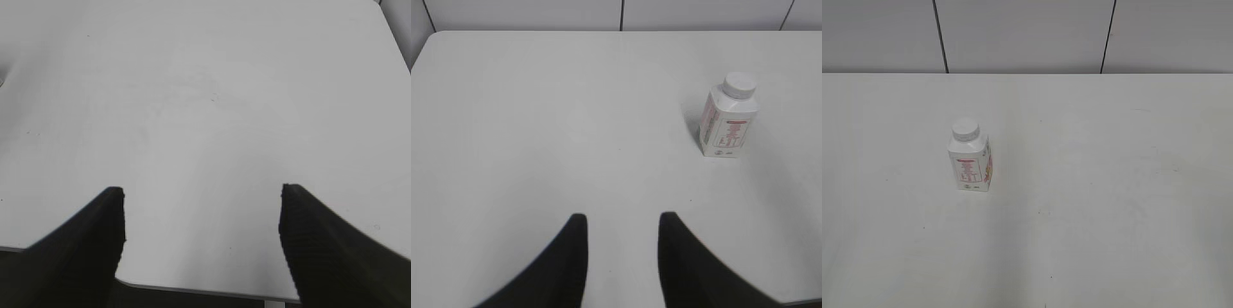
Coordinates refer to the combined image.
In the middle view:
**Question:** Give the depth of the cap near (x=739, y=85) relative to the camera. (Unit: inches) No need to be exact.
**Answer:** 14

**Question:** With the gripper opened to 2 inches, will the cap near (x=739, y=85) fit between the fingers? Return a boolean.
**Answer:** true

